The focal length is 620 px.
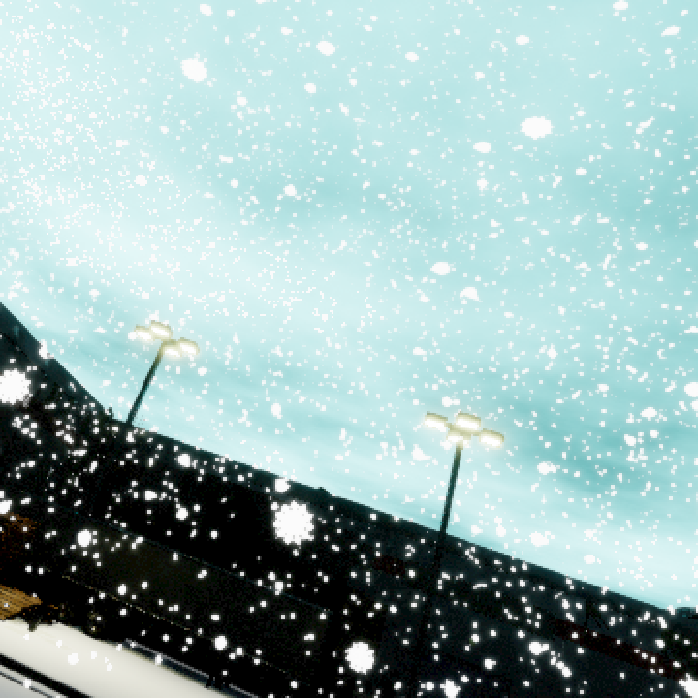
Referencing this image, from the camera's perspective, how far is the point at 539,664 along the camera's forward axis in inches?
1612

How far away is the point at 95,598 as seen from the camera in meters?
23.9

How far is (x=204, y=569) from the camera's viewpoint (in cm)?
2733

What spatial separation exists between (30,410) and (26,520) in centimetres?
1433

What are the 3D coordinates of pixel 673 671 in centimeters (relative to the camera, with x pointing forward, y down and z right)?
(4115, 1779, 1780)

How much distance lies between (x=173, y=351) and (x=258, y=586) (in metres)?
10.9

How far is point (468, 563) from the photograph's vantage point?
4288 cm

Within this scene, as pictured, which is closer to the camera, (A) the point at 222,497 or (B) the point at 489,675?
(A) the point at 222,497

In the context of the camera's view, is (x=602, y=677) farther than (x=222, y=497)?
Yes

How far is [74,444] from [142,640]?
1589cm

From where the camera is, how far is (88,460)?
4340 cm

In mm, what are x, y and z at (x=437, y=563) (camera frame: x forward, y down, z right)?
(19704, 6064, 2335)

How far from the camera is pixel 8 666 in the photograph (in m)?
14.0

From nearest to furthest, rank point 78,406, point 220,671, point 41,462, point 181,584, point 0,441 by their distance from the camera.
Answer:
point 220,671
point 181,584
point 0,441
point 41,462
point 78,406

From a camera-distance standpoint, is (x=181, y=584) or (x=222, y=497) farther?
(x=222, y=497)

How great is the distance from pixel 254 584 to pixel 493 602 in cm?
2026

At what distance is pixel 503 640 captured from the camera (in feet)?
135

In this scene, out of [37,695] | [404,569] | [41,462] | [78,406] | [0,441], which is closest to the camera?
[37,695]

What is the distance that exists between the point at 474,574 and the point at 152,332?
28986 millimetres

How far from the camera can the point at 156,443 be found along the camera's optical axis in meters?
44.7

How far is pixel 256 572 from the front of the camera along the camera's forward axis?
3182 centimetres

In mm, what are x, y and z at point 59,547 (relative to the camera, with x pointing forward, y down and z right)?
(27321, 8649, -12966)

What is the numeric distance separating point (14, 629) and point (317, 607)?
12.5 meters
